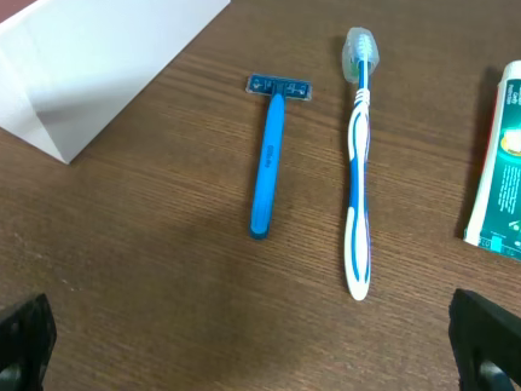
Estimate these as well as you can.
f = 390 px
- lateral correction for the blue razor near column 284, row 88: Right
- gap fingertips the toothpaste tube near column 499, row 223: 0.18 m
- jaw tips to the blue razor near column 284, row 88 forward along the tool axis: 0.19 m
- the toothbrush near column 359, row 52 lateral position vs fingertips: 0.08 m right
